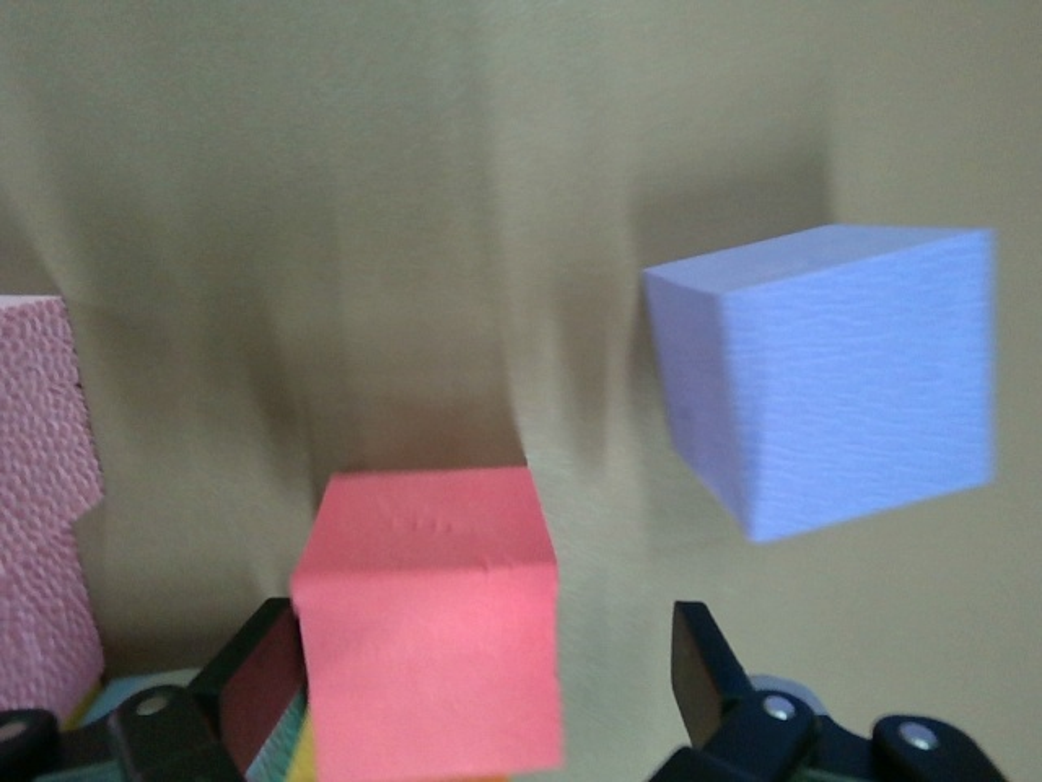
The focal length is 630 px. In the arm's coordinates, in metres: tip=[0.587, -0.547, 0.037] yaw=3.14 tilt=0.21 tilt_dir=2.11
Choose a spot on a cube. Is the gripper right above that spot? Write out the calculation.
Cube: at (823, 351)
Spot straight below the gripper: (486, 636)
Offset right in the image ≈ 0.073 m
Offset up in the image ≈ 0.076 m
Image right, in the arm's axes = (cos(yaw), sin(yaw)) = (cos(3.14), sin(3.14)) = (-1.000, 0.002)
Image up, in the arm's axes = (-sin(yaw), cos(yaw)) = (-0.002, -1.000)
Move = offset right × image right + offset up × image up = 0.073 × (-1.000, 0.002) + 0.076 × (-0.002, -1.000) = (-0.073, -0.076) m
Target = tip + move = (0.587, -0.547) + (-0.073, -0.076) = (0.514, -0.623) m
Length of the move = √((-0.073)² + (-0.076)²) = 0.105 m
Lined up (within 0.02 m)? 0.105 ≥ 0.02, so no
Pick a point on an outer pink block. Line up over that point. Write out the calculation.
Outer pink block: at (49, 463)
Spot straight below the gripper: (486, 636)
Offset right in the image ≈ -0.113 m
Offset up in the image ≈ 0.046 m
Image right, in the arm's axes = (cos(yaw), sin(yaw)) = (cos(3.14), sin(3.14)) = (-1.000, 0.002)
Image up, in the arm's axes = (-sin(yaw), cos(yaw)) = (-0.002, -1.000)
Move = offset right × image right + offset up × image up = -0.113 × (-1.000, 0.002) + 0.046 × (-0.002, -1.000) = (0.113, -0.046) m
Target = tip + move = (0.587, -0.547) + (0.113, -0.046) = (0.700, -0.593) m
Length of the move = √(0.113² + (-0.046)²) = 0.122 m
Lined up to begin with (within 0.02 m)? 0.122 ≥ 0.02, so no
